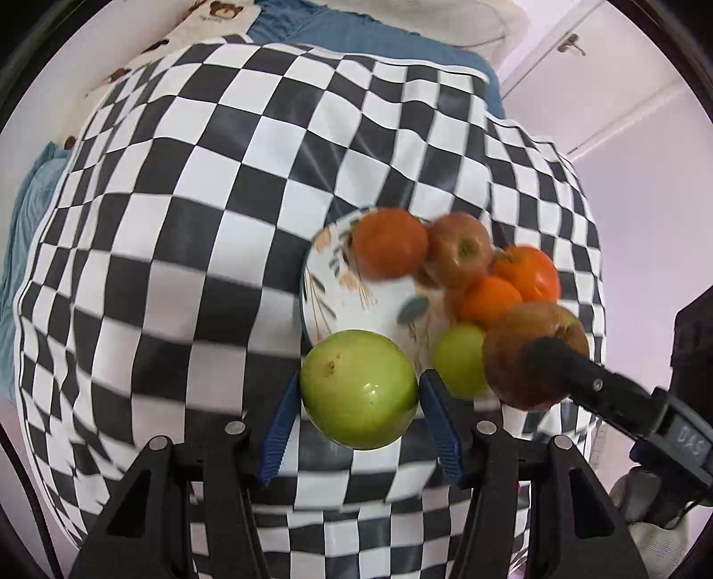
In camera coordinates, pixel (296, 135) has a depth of 18.3 cm.
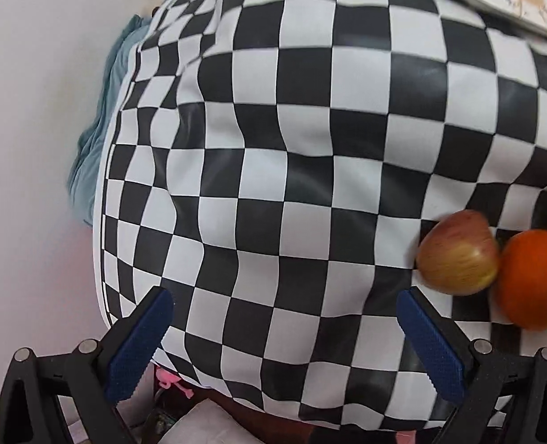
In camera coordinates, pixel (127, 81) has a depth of 24.8 cm.
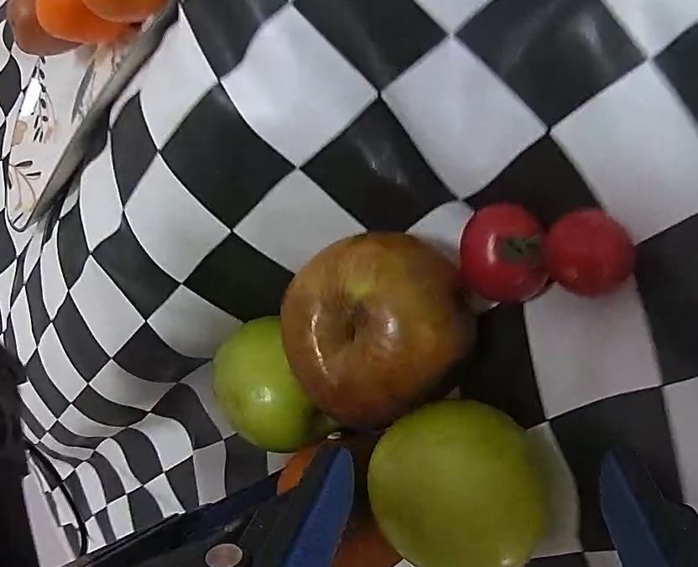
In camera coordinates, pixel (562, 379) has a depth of 13.2 cm.
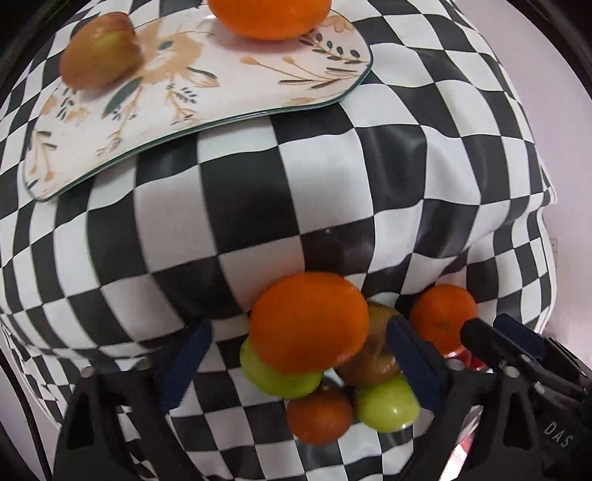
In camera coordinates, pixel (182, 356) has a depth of 7.1 cm.
